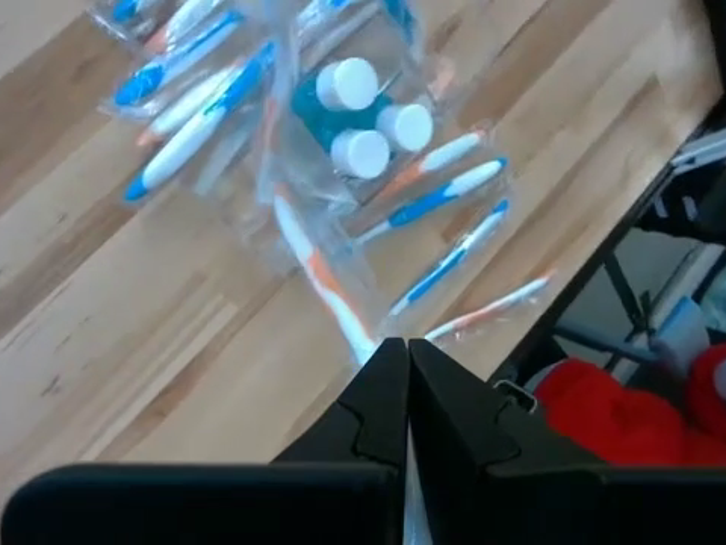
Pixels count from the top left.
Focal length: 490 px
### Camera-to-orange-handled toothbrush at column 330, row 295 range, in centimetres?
35.2

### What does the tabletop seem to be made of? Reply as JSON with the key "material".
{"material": "wood"}

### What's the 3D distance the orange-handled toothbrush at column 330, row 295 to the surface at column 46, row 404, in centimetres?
18.5

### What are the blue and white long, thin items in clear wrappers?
They are toothbrushes.

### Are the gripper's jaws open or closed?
The gripper's jaws look closed, or nearly so, with their tips together.

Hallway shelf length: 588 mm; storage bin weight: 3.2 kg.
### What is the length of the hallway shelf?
The hallway shelf is 588 mm long.

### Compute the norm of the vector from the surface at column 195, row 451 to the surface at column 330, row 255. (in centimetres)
16.2

